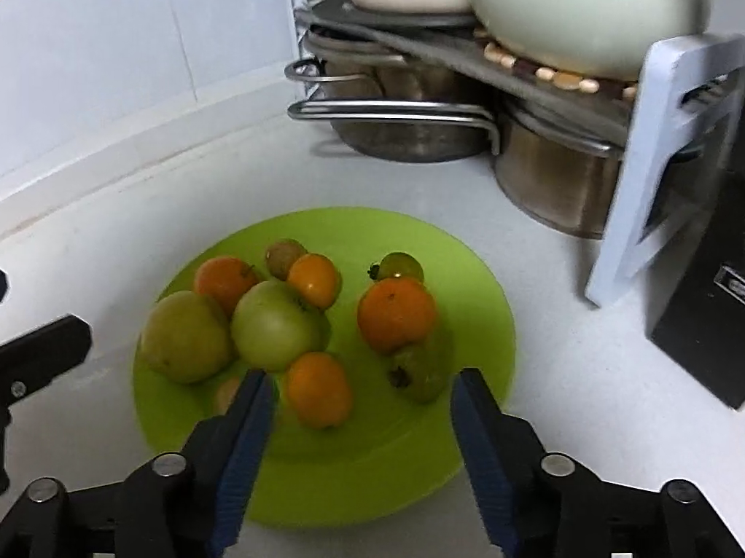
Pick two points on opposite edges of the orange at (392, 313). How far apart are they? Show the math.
True span ≈ 4.1 cm
Edges: (359, 328), (431, 298)
Apparent span = √((431 − 359)² + (328 − 298)²) = 78 px
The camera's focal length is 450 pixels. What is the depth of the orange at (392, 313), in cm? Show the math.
Depth = focal length × true span / apparent span = 450 × 4.1 / 78 = 23.7 cm
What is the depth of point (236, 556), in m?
0.172
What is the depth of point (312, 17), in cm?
38.1
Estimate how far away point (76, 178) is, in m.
0.414
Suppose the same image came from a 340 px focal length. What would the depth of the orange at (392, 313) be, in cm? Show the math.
Depth = focal length × true span / apparent span = 340 × 4.1 / 78 = 17.9 cm
